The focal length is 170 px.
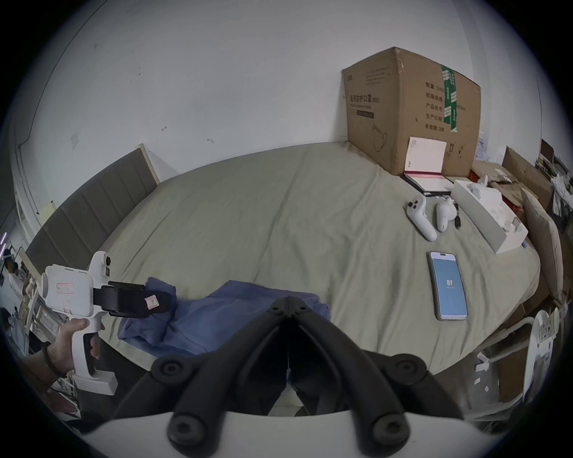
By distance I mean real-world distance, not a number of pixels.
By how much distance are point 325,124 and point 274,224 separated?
90.1cm

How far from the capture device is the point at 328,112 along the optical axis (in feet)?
2.936

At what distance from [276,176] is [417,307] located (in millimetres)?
605

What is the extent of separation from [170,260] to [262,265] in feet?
0.864

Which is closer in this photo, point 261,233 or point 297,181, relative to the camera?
point 261,233

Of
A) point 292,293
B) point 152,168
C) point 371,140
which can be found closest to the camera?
point 292,293

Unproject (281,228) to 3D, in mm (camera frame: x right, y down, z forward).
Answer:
(-12, -2, 403)

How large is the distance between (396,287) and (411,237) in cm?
14.1

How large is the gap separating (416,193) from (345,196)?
0.814ft

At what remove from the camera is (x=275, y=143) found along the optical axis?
103.2cm

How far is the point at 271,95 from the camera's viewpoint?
0.822 m

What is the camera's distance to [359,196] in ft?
1.493

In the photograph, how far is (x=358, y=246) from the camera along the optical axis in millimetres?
322

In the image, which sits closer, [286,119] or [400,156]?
[400,156]

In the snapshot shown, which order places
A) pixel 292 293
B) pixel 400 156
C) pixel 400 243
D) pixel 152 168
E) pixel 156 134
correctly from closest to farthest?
1. pixel 292 293
2. pixel 400 243
3. pixel 400 156
4. pixel 156 134
5. pixel 152 168

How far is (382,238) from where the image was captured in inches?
12.85

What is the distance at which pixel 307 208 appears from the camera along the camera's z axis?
0.448m

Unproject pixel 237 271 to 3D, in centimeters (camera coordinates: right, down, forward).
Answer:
(-9.8, 8.4, 32.5)

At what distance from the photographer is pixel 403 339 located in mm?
173

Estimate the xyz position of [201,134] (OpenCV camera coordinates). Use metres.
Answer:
(-0.583, -0.646, 0.950)

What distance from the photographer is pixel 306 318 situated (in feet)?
0.260

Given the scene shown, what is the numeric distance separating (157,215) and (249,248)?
0.554 m
